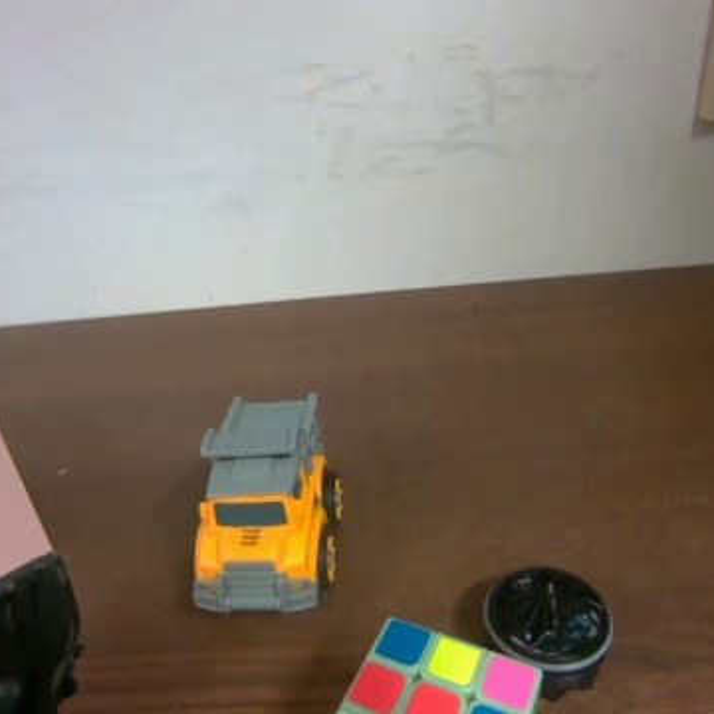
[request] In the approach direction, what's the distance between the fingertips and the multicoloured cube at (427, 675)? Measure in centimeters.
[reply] Still 8 cm.
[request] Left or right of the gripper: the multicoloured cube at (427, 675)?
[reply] Going by the photo, right.
